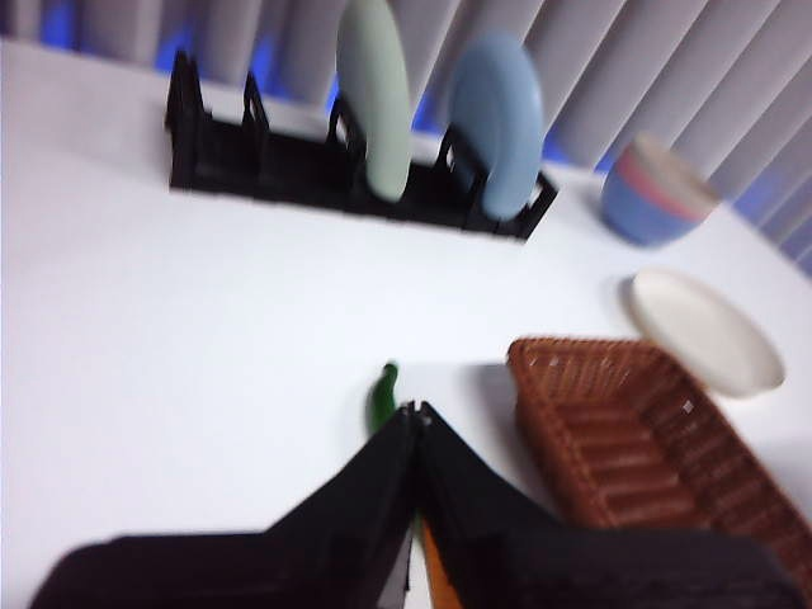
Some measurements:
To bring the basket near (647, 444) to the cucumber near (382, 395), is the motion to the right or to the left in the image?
left
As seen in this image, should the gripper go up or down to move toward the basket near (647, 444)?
down
